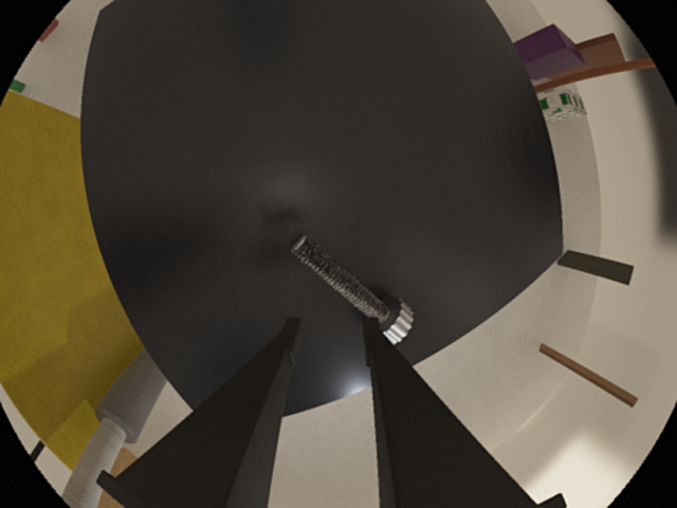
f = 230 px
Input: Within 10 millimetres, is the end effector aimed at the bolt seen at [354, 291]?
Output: no
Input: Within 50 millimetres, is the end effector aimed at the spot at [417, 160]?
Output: no
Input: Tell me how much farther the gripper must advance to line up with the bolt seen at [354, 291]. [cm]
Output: 7.8
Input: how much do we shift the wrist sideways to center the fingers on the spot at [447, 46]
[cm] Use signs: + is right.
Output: 14.9
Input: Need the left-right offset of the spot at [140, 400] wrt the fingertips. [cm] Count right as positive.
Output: -33.9
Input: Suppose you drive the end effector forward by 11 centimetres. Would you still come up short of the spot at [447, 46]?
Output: yes
